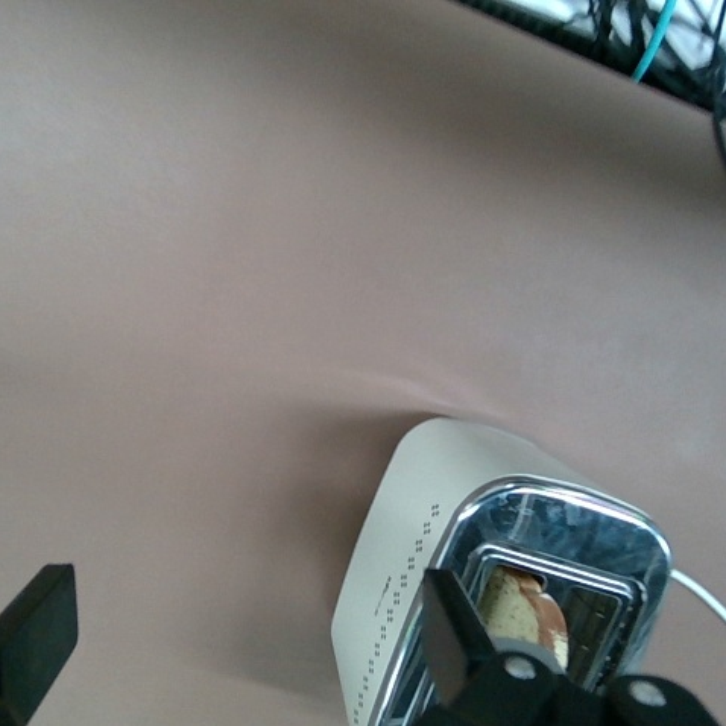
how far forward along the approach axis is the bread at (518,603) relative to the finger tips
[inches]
6.9 inches
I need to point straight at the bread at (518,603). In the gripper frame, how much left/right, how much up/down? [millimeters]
right: 147 millimeters and down: 104 millimeters
